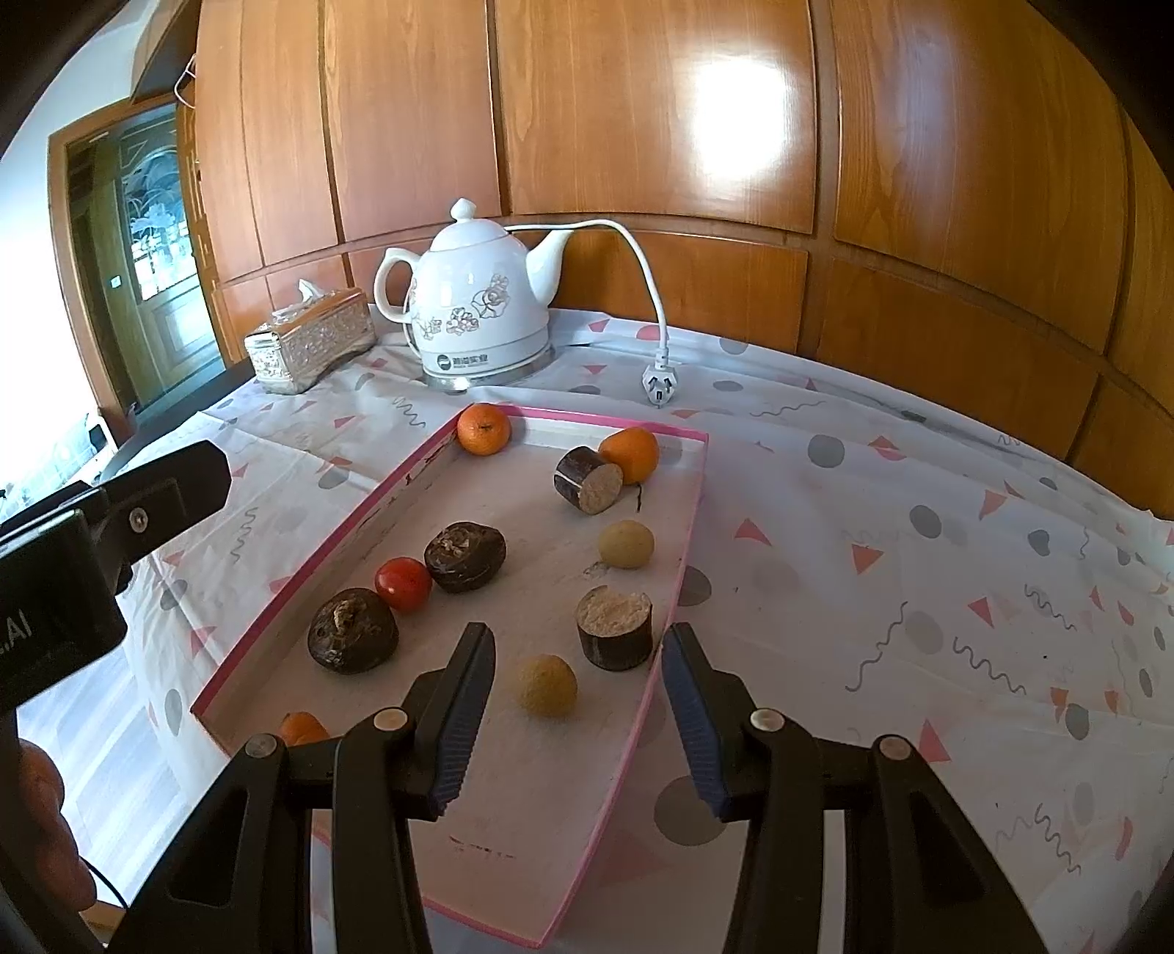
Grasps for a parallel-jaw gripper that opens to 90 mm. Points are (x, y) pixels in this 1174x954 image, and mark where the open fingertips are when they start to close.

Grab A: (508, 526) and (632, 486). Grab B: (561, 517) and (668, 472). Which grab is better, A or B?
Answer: B

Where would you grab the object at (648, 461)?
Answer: [[549, 476], [667, 493]]

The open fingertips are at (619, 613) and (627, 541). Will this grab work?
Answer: No

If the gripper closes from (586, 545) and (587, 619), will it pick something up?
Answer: No

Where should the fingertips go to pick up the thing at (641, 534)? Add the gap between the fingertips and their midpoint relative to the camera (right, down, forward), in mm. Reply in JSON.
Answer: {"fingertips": [[566, 542], [688, 567]], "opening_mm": 70, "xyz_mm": [28, 24, 248]}

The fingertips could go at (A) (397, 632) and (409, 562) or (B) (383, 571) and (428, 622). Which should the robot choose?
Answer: B

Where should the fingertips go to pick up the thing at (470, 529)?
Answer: [[375, 564], [437, 631]]

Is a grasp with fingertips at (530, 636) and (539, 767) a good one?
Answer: Yes

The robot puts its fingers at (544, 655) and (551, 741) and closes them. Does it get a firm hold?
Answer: Yes

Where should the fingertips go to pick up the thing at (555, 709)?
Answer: [[506, 652], [591, 749]]

